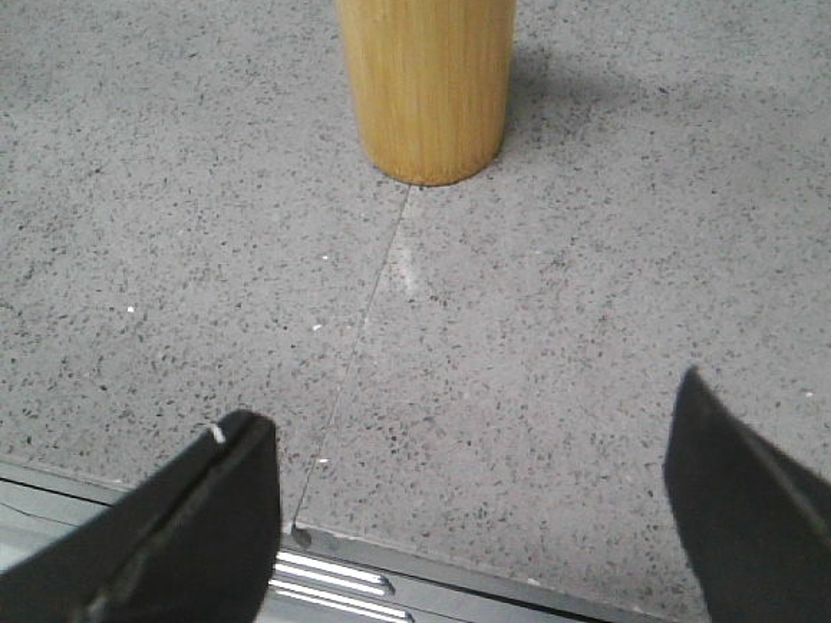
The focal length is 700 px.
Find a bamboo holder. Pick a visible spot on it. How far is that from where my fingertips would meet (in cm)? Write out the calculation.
Where the fingertips would meet: pixel (472, 455), depth ≈ 11.7 cm
Bamboo holder: pixel (425, 5), depth ≈ 27.7 cm
Ahead = object depth − fingertip depth = 27.7 − 11.7 = 16.0 cm
Right of the fingertips ≈ -1.4 cm
Down from the fingertips ≈ -13.2 cm
Total distance = √(ahead² + right² + down²) = √(16.0² + (-1.4)² + (-13.2)²) = 20.8 cm
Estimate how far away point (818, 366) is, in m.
0.316
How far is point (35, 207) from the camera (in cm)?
36.9
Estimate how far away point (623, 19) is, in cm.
44.3
